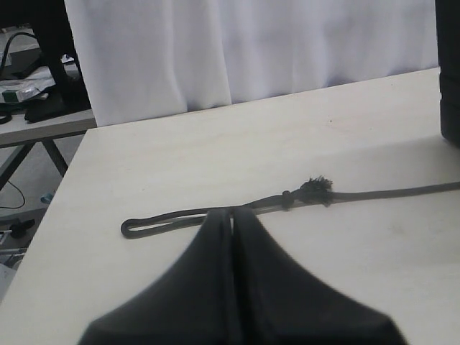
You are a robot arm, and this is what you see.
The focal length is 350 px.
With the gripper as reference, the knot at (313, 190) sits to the right.
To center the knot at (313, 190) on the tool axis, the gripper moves 101 mm to the right and 117 mm down.
